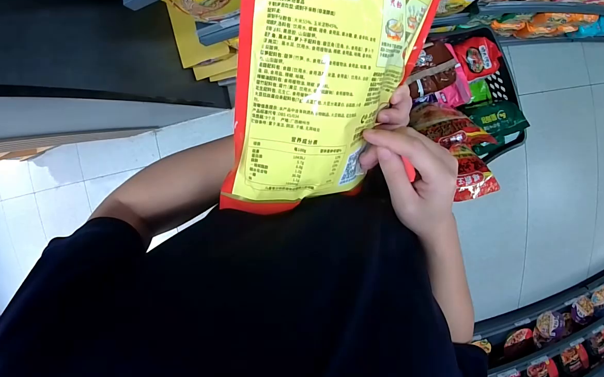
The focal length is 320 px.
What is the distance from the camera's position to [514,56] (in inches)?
47.18

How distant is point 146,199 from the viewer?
0.984 feet

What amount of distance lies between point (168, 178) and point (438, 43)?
704 mm

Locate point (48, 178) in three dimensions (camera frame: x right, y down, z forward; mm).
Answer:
(-1667, -37, 1611)

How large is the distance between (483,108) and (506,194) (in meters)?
0.716

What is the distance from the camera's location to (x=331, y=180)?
27.2cm

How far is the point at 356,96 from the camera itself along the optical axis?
0.743 feet

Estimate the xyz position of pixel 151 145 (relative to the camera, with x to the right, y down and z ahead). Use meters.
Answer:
(-0.762, -0.215, 1.472)

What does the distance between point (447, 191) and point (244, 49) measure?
198mm

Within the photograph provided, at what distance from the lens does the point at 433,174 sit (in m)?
0.250

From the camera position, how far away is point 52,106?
1186mm

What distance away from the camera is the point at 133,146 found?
1.506m

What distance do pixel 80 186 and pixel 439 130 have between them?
1878mm

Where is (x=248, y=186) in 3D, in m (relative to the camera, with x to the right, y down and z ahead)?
(-0.044, -0.001, 0.257)

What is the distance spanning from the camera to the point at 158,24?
2.492 feet

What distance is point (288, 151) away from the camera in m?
0.239
